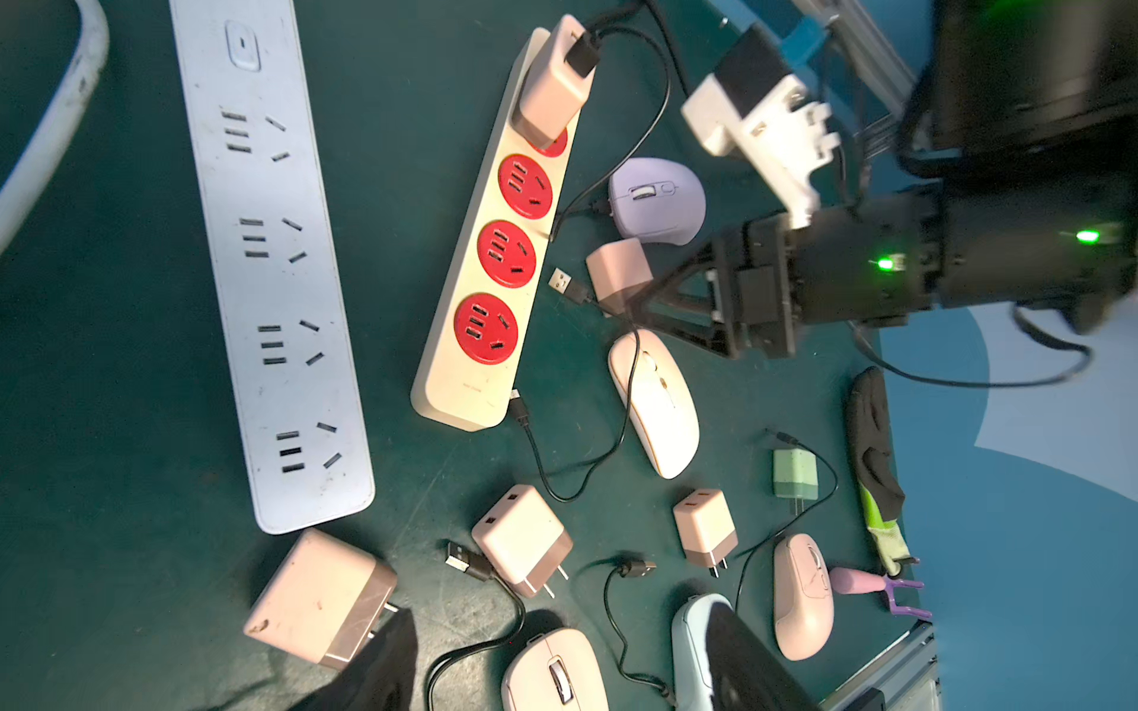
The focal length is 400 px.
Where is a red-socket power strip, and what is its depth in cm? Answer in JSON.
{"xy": [492, 258], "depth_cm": 21.9}
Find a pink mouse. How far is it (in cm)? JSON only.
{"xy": [555, 671], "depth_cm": 22.0}
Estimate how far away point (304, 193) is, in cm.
17.3
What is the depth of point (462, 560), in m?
0.212
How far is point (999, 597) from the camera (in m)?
0.535
